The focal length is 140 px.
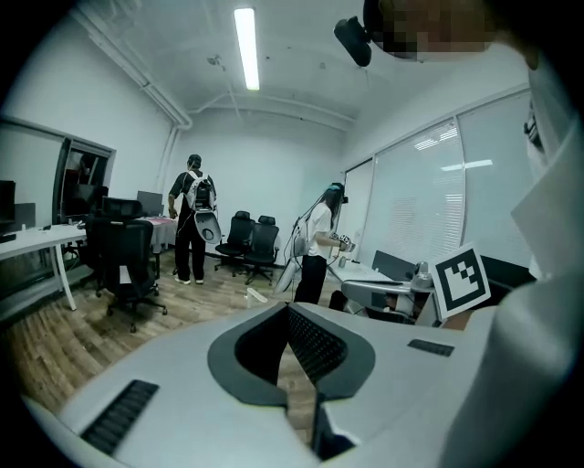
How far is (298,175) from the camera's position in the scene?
9.132 feet

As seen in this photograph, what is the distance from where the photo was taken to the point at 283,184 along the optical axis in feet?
9.115

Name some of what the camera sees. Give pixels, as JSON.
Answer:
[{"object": "ceiling strip lamp", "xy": [245, 47]}]

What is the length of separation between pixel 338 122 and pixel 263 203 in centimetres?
251.5

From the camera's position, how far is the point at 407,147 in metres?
1.147

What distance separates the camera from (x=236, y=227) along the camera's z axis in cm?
269.6

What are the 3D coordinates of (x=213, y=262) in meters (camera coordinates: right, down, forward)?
(-1.590, 0.593, 2.635)

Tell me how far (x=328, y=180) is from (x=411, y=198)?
76.54 inches

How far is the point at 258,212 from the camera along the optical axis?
2808 millimetres

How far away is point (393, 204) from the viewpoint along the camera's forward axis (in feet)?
4.483

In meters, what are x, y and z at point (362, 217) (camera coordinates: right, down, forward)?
(1.138, -0.273, 1.997)

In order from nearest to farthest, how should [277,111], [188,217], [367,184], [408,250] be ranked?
[408,250], [188,217], [367,184], [277,111]

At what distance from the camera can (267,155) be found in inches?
105.12

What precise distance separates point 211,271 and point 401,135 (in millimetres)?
3618

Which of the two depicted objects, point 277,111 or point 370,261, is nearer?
point 370,261

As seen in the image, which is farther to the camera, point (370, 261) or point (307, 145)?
point (307, 145)

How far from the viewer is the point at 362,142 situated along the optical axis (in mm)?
2098

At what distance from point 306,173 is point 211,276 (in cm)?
272.8
